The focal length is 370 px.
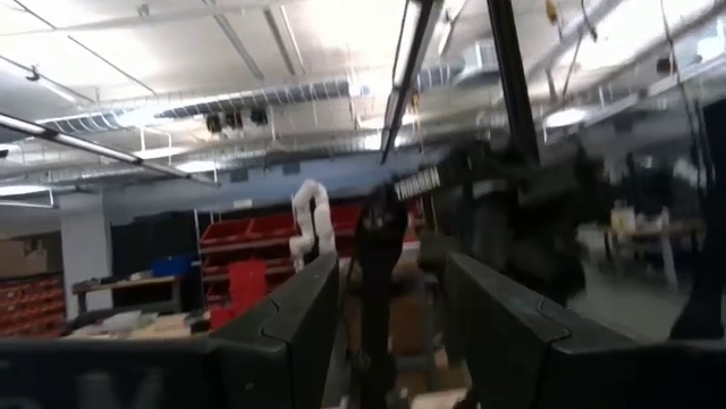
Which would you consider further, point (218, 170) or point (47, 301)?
point (218, 170)

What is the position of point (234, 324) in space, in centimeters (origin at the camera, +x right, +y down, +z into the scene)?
(-2.3, 2.0, 6.4)

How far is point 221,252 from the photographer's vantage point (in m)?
3.886

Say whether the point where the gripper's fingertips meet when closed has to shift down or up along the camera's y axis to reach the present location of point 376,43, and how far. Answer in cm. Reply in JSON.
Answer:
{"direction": "up", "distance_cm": 162.8}

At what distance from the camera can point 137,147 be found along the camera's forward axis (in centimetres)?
465.7

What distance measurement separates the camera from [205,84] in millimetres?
3952

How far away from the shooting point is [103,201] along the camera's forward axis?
16.767 ft

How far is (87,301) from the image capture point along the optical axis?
4410 mm

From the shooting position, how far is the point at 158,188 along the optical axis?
5.265m

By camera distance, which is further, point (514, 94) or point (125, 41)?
point (125, 41)

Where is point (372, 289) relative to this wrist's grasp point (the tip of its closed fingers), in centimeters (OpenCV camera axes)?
(0.2, 12.1, 52.4)

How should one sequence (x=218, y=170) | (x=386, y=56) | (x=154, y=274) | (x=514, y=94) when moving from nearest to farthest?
(x=514, y=94) < (x=386, y=56) < (x=154, y=274) < (x=218, y=170)

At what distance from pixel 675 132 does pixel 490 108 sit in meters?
2.123

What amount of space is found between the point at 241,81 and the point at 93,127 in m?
1.772

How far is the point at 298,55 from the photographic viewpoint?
11.865ft

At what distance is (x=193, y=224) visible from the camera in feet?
15.859

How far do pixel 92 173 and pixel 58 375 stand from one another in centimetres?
603.5

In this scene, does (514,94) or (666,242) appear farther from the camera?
(666,242)

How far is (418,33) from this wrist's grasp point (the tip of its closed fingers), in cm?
303.8

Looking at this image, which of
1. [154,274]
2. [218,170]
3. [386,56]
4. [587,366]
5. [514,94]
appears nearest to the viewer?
[587,366]

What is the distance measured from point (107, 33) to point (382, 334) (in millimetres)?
3642

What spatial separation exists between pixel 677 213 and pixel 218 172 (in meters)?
5.854

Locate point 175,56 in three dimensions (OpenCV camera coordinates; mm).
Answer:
(-1795, -1429, 3437)

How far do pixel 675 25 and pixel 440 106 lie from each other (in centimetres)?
252.7

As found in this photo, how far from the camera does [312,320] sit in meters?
0.070

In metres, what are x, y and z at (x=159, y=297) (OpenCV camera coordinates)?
(-2.431, 1.052, 4.304)

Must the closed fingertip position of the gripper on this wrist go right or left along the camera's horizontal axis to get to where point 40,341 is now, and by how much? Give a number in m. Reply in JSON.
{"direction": "left", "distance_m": 0.042}
